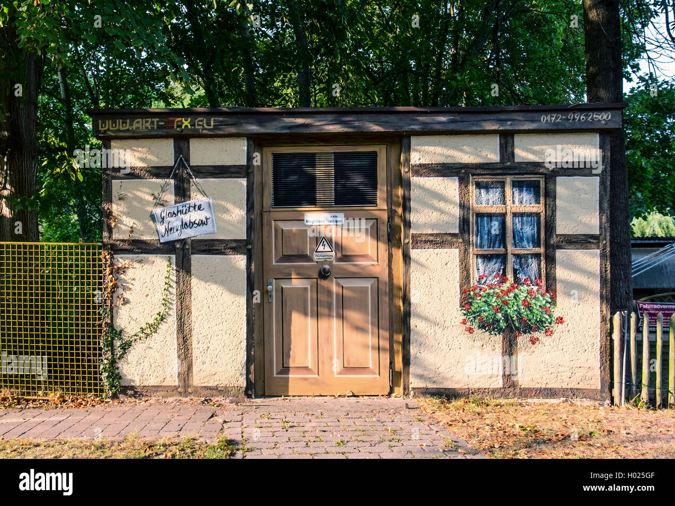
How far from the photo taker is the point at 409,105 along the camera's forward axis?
1464cm

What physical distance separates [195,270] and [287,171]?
4.90 feet

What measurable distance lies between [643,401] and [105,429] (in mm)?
5394

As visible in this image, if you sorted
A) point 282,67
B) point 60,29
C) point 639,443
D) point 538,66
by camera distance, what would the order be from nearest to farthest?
point 639,443 < point 60,29 < point 282,67 < point 538,66

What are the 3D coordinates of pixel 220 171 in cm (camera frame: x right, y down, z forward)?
(-128, -90, 584)

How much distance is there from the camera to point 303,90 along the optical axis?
40.1ft

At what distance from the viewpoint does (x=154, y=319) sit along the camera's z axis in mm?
5774

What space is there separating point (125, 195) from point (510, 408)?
470cm

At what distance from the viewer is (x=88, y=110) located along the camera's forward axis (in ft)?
18.1

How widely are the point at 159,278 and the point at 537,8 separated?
1267 centimetres

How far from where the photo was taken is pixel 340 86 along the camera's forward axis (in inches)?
364

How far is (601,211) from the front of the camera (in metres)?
5.77

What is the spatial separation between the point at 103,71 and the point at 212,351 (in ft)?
39.6

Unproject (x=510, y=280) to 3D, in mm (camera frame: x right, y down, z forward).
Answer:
(1883, 297, 5792)

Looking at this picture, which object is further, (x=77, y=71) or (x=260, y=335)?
(x=77, y=71)

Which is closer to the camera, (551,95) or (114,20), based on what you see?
(114,20)

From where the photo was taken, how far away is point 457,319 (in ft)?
19.0

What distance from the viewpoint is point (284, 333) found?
594 cm

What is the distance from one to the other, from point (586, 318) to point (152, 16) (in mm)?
6468

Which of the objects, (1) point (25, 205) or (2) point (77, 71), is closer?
(1) point (25, 205)

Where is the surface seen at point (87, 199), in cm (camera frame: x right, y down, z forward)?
(-693, -147, 1474)

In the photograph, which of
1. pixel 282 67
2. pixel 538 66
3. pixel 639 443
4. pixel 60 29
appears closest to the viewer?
pixel 639 443

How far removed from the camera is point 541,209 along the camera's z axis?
578 centimetres
